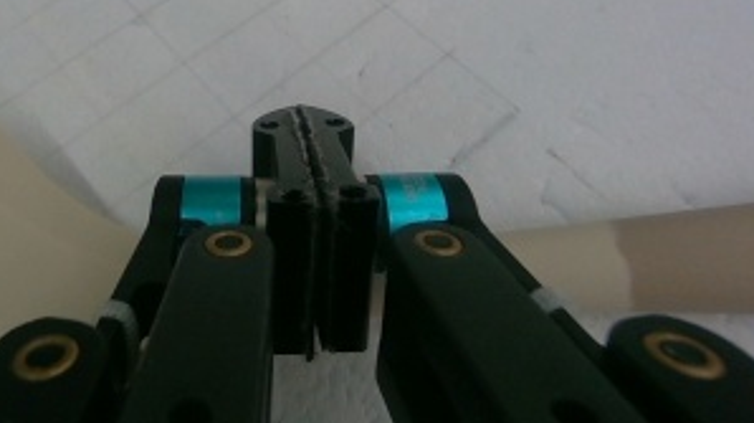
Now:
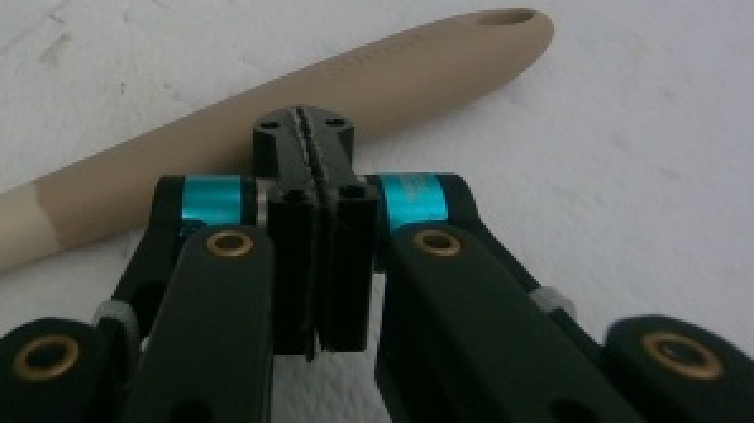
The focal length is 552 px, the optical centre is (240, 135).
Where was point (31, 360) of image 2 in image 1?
on the gripper
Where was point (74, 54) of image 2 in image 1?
hidden
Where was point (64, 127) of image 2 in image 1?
hidden
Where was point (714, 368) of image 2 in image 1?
on the gripper
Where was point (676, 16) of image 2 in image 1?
out of view
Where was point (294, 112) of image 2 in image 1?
on the gripper
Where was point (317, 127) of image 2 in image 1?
on the gripper
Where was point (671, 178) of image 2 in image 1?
out of view
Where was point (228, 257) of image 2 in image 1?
on the gripper
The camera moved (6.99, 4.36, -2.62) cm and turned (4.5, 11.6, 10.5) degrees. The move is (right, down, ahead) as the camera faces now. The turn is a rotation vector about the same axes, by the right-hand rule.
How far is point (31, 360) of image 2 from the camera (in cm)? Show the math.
Match in image 1: it moves with the camera, so can't triangulate
Depth by eye ≈ 5.5 cm
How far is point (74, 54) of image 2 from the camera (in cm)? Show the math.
Match in image 1: hidden, so can't triangulate
Depth by eye ≈ 13.7 cm
